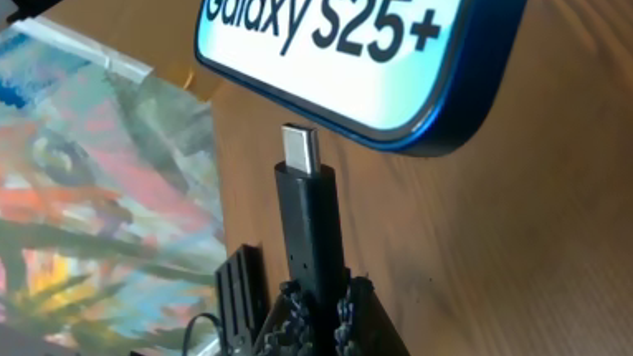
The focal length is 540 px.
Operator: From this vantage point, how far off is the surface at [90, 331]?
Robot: 1.363 meters or so.
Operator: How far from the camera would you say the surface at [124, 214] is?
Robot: Somewhere near 1.079 meters.
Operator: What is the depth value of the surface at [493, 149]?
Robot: Roughly 0.410 meters.
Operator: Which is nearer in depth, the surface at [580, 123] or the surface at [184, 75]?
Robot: The closer one is the surface at [580, 123].
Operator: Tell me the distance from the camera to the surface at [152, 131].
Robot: Roughly 0.943 meters from the viewpoint.
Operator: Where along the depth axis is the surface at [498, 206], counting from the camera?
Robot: Approximately 0.392 meters.
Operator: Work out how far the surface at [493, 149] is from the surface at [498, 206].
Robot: It's about 0.045 meters.
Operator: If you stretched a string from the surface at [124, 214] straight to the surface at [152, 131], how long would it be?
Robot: Looks like 0.226 meters.
